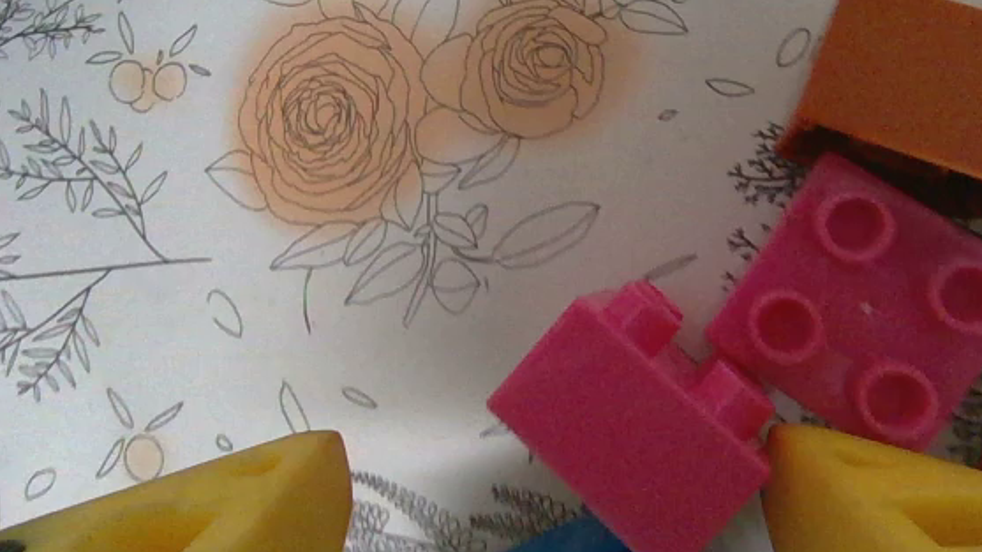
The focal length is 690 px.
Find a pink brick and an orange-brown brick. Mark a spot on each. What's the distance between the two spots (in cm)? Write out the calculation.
Pink brick: pixel (873, 307), depth ≈ 8.9 cm
Orange-brown brick: pixel (968, 104), depth ≈ 8.0 cm
Difference in the image plane ≈ 2.6 cm
Depth difference = 8.9 - 8.0 = 0.9 cm
Distance = √(difference in the image plane² + depth difference²) = √(2.6² + 0.9²) = 2.8 cm
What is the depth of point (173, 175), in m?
0.14
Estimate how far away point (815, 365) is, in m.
0.09
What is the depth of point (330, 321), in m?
0.13
